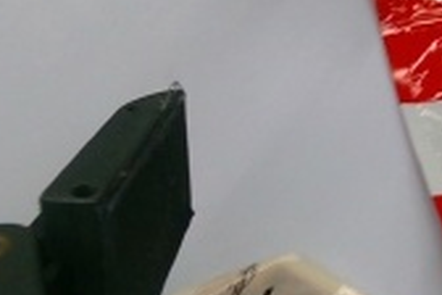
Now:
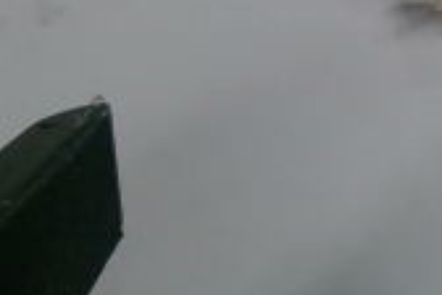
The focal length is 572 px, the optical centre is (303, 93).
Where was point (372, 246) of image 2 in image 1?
out of view
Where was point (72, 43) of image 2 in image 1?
out of view
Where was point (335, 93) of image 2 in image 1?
out of view
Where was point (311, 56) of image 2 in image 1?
out of view
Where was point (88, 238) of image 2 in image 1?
on the gripper
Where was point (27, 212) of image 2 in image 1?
on the gripper
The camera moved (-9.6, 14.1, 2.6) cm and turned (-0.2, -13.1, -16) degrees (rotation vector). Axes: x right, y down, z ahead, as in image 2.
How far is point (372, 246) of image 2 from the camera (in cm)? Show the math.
Same point in image 1: out of view, so can't triangulate
Depth by eye ≈ 15.7 cm
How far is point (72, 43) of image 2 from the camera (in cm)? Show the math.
Same point in image 1: out of view, so can't triangulate
Depth by eye ≈ 21.9 cm
